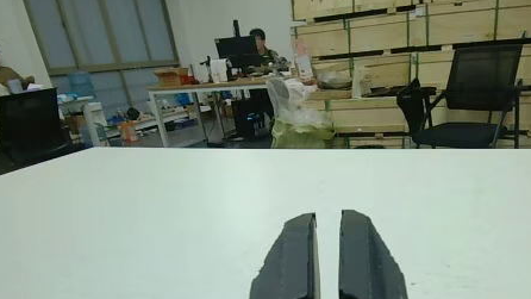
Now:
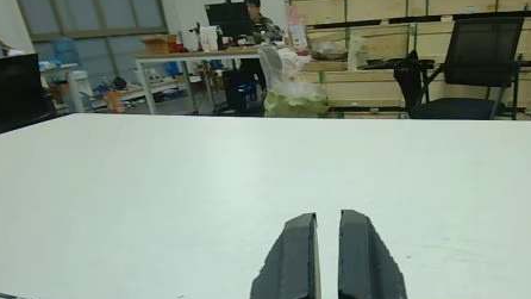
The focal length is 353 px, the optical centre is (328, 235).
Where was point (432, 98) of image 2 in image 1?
[435, 123]
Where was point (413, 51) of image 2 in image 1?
[415, 79]
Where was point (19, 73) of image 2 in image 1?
[38, 106]
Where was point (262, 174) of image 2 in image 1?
[274, 205]
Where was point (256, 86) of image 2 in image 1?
[264, 114]
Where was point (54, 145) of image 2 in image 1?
[76, 179]
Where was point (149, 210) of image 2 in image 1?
[169, 241]
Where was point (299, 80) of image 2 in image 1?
[305, 108]
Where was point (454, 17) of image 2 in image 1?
[454, 46]
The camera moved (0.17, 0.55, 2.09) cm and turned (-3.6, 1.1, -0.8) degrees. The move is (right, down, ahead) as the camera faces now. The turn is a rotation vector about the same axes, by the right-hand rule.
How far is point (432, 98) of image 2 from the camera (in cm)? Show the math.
Same point in image 1: (435, 123)
Lens distortion: small
With the camera's turn undone = (435, 123) rotated by (3.6, -1.1, 0.8) degrees = (432, 100)
Shift in y = 100 − 98 = 2 px, too small to triangulate
Depth ≈ 239.1 cm
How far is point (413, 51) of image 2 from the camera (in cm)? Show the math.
Same point in image 1: (415, 79)
Lens distortion: small
With the camera's turn undone = (415, 79) rotated by (3.6, -1.1, 0.8) degrees = (413, 54)
Shift in y = 54 − 51 = 3 px, too small to triangulate
Depth ≈ 237.2 cm
